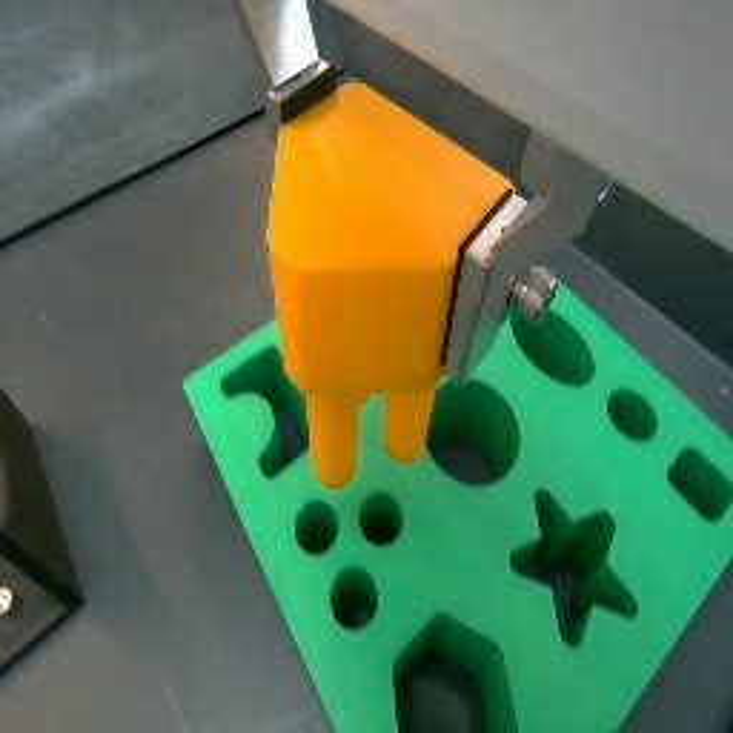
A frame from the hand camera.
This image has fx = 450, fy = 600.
Q: distance between the spot at (52, 591) and the board located at (674, 588) in cm?
=> 30.6 centimeters
How far away from the viewer does the board located at (674, 588) sit in cm?
=> 20.2 centimeters
What's the distance from my viewpoint to the spot at (582, 602) in cm?
=> 23.2 centimeters
i need the depth for the spot at (327, 462)
In cm, please.
=> 16.6 centimeters
How far off is the spot at (284, 671) from whoever took this picture in cm?
=> 23.4 centimeters
